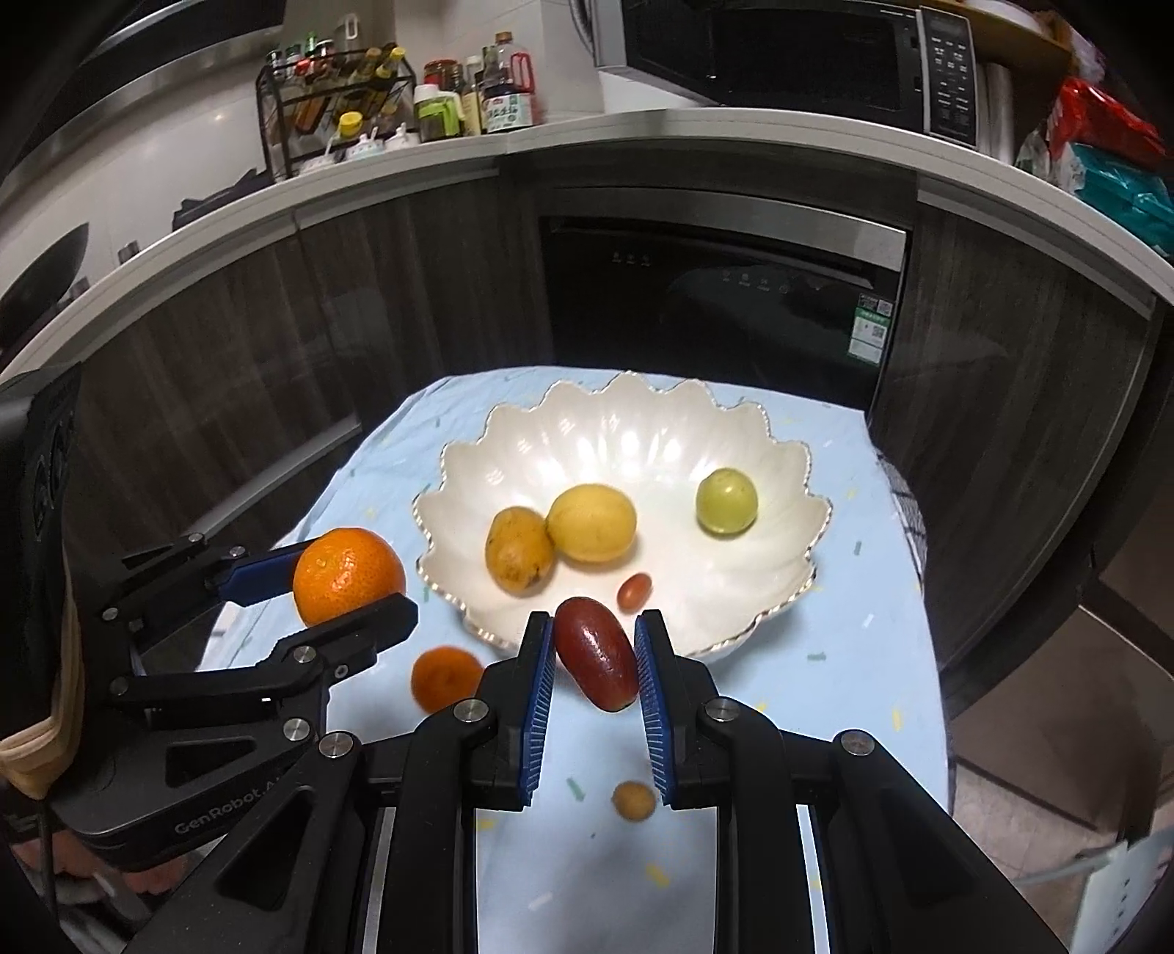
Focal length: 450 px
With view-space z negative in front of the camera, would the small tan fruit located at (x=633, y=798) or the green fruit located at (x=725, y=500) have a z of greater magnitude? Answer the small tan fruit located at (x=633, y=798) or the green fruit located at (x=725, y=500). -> the green fruit
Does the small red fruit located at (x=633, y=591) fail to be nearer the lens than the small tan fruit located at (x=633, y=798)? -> yes
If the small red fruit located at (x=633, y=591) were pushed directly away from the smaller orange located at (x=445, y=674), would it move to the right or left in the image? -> right
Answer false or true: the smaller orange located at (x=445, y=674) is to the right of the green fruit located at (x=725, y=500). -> false
